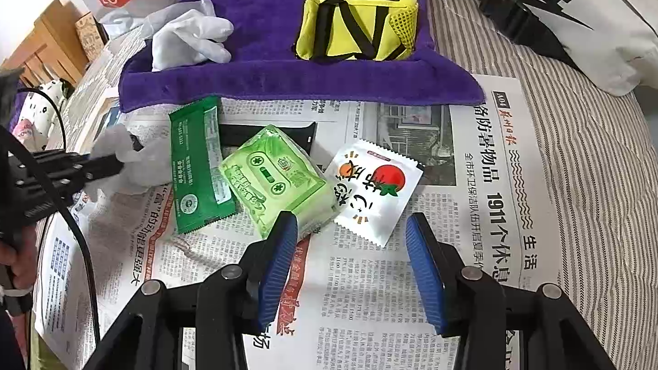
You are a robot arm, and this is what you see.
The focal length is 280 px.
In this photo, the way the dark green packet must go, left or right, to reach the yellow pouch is right.
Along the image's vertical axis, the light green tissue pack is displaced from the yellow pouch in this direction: down.
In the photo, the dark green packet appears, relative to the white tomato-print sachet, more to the left.
